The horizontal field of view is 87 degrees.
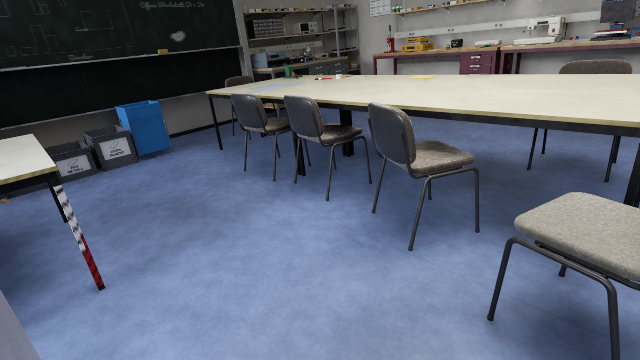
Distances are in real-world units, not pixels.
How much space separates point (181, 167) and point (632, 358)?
12.731 feet

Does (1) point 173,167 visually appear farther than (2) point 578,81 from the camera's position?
Yes

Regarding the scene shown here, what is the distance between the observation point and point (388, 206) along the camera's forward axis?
8.189 feet

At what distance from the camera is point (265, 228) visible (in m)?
2.377

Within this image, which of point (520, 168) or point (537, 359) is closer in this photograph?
point (537, 359)

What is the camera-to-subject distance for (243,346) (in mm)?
1454

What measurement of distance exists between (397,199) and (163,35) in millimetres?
4121

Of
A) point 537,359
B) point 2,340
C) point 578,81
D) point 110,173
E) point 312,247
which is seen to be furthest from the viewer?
point 110,173

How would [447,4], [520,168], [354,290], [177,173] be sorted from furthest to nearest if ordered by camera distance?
[447,4], [177,173], [520,168], [354,290]

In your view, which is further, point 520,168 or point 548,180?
point 520,168

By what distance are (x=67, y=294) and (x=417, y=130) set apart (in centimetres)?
381.6

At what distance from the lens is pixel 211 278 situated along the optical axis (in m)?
1.913

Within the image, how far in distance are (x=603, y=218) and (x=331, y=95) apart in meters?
2.028

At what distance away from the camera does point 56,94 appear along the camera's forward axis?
4.140 m

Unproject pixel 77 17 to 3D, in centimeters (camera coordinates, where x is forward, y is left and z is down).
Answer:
(403.5, 290.4, -194.6)

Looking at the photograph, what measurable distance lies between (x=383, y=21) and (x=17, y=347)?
710.7 cm

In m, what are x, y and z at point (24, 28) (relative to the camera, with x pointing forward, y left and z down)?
(3.744, 3.284, -1.684)

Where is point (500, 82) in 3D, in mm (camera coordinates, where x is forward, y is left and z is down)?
(2569, -1376, -743)

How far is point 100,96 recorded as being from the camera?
4454 millimetres

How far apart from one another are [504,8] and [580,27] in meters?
1.055

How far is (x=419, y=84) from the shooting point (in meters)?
2.888

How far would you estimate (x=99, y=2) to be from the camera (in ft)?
13.607

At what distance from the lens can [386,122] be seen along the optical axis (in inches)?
72.24
